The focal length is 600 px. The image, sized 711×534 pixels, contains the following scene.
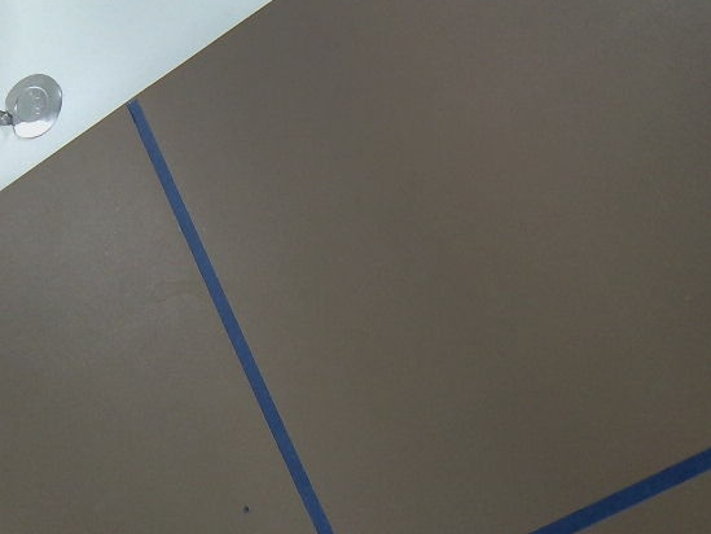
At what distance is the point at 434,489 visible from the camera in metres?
0.365

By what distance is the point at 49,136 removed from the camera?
0.610 m

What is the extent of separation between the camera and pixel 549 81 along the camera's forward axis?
1.232 ft

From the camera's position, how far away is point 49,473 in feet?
1.470

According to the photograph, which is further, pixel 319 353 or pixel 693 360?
pixel 319 353

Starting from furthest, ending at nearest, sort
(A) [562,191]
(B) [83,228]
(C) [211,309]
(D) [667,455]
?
(B) [83,228] → (C) [211,309] → (A) [562,191] → (D) [667,455]

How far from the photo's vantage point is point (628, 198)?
353 mm

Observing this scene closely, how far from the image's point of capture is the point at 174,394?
1.396 feet

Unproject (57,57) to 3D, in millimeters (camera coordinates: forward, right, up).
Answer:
(624, -303, 213)

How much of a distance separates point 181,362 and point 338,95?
216mm

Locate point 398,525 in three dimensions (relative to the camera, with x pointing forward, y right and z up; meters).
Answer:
(0.368, 0.026, -0.160)

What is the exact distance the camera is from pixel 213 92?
447mm

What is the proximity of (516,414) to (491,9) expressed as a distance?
25.9cm

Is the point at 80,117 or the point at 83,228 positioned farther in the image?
the point at 80,117

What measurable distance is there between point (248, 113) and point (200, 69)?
0.055 meters

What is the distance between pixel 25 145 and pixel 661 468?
24.67 inches

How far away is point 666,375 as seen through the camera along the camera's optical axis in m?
0.335

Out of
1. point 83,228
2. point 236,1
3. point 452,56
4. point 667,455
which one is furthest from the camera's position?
point 236,1

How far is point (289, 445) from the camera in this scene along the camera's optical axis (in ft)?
1.299

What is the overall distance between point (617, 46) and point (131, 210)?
13.88 inches

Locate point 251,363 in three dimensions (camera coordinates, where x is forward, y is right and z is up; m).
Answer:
(0.411, -0.071, -0.066)

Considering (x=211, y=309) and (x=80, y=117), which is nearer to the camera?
(x=211, y=309)

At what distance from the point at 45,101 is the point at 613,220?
1.815ft
